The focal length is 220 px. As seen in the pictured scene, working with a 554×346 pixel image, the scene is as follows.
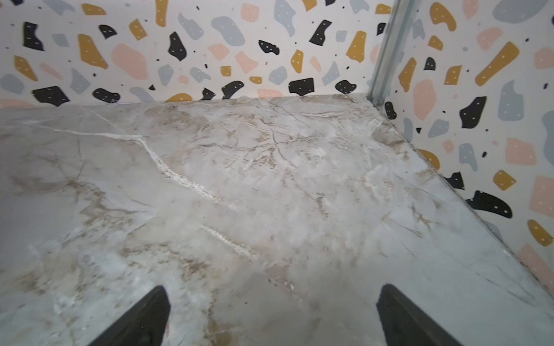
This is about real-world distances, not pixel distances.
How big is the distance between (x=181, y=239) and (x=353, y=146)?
10.09 inches

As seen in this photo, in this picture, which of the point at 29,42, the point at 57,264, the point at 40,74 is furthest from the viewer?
the point at 40,74

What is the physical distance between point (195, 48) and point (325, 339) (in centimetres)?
44.2

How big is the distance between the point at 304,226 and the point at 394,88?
1.211 feet

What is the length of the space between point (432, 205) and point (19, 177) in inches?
19.67

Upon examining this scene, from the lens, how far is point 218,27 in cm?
37.4

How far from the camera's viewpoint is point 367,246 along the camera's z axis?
0.210 metres

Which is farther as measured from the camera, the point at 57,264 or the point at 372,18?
the point at 372,18

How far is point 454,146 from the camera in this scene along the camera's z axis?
1.083ft

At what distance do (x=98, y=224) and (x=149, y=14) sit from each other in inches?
12.90

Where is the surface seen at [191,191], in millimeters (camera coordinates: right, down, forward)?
(-101, 20, 255)

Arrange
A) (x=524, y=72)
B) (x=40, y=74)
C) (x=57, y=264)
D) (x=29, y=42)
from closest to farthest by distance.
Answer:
(x=57, y=264) → (x=524, y=72) → (x=29, y=42) → (x=40, y=74)

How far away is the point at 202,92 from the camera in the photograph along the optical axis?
17.49 inches

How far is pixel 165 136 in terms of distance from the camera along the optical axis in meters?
0.333

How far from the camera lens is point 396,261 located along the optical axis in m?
0.200

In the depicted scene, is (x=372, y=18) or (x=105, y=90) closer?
(x=372, y=18)

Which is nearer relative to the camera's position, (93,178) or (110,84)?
(93,178)

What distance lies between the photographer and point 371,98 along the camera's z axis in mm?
468

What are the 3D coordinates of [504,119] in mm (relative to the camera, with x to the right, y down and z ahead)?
(277, -60, 266)

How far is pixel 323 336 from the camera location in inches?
6.23

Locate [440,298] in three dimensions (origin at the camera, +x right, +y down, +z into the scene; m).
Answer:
(0.134, 0.097, 0.179)

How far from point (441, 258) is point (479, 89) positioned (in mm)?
232

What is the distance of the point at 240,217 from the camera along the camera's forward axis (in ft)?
0.757
